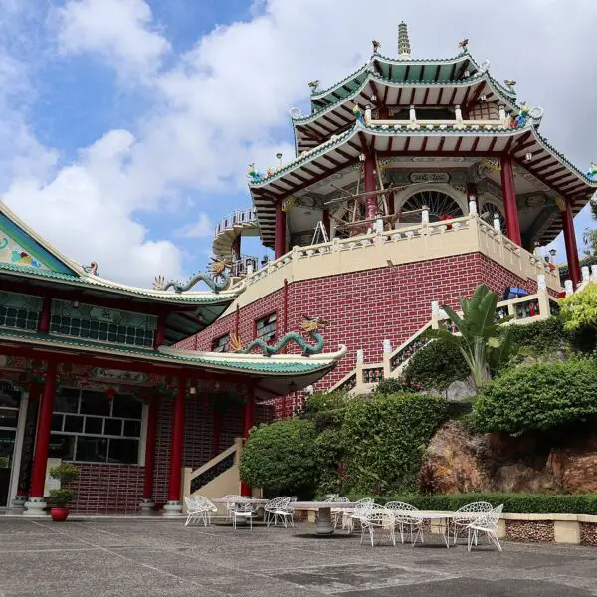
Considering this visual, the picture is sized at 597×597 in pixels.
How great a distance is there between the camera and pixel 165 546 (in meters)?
9.57

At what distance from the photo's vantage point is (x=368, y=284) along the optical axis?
22.8 metres

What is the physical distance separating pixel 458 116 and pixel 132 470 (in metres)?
19.1

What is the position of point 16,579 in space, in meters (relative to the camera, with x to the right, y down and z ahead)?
(-2.89, 2.88, 6.44)

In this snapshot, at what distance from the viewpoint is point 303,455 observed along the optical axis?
15531 mm

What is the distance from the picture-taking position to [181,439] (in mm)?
16047

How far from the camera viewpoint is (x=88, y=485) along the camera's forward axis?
1633 cm

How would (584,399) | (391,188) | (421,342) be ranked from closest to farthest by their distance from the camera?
(584,399)
(421,342)
(391,188)

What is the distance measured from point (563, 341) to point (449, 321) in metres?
3.61

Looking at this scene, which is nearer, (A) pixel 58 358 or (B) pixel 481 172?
(A) pixel 58 358

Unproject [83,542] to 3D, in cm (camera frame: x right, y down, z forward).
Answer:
(-332, 377, 970)

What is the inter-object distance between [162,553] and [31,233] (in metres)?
10.5

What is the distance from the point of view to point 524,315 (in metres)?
18.0

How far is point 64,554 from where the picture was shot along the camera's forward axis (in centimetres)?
834

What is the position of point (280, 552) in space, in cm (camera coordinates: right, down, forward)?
(-27, 375, 928)

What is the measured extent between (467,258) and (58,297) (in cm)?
1314

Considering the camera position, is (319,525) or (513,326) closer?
(319,525)

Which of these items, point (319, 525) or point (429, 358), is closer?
point (319, 525)

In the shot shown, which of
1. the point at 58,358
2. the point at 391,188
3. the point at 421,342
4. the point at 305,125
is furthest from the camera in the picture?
the point at 305,125

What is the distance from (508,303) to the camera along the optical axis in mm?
18281

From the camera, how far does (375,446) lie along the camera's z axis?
14938 millimetres

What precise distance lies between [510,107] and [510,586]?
2840cm

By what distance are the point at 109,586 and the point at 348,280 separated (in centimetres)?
1781
